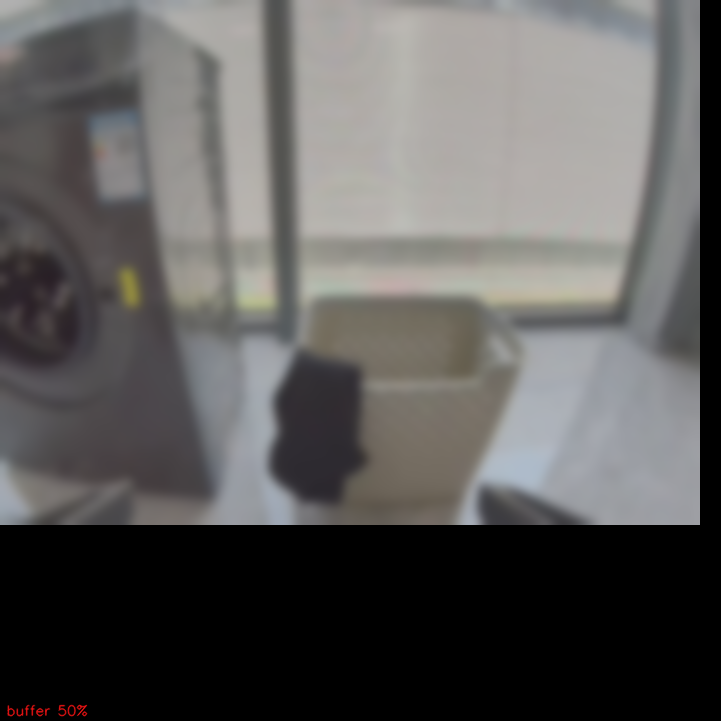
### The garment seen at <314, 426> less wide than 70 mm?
No

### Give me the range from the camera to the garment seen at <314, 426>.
539 mm

